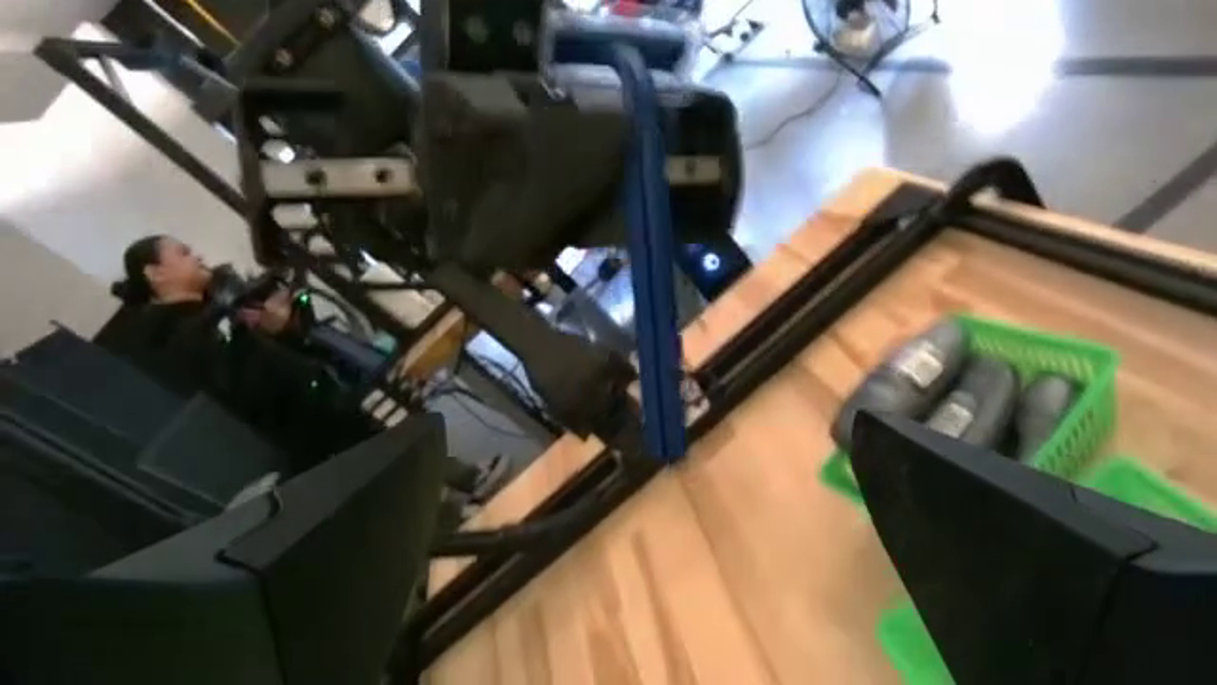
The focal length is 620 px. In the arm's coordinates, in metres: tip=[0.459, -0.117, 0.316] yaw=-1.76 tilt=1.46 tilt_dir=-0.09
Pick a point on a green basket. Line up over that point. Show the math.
Green basket: pixel (1041, 352)
Spot straight below the gripper: below the picture
Error right in the picture ≈ 0.107 m
Error up in the picture ≈ 0.235 m
Picture right, in the arm's axes = (cos(yaw), sin(yaw)) = (cos(-1.76), sin(-1.76)) = (-0.188, -0.982)
Picture up, in the arm's axes = (-sin(yaw), cos(yaw)) = (0.982, -0.188)
Move = error right · picture right + error up · picture up = 0.107 · (-0.188, -0.982) + 0.235 · (0.982, -0.188) = (0.211, -0.149) m
Goal = tip + move = (0.459, -0.117) + (0.211, -0.149) = (0.670, -0.266) m
Distance to move = √(0.211² + (-0.149)²) = 0.258 m
Already lined up (within 0.02 m)? 0.258 ≥ 0.02, so no
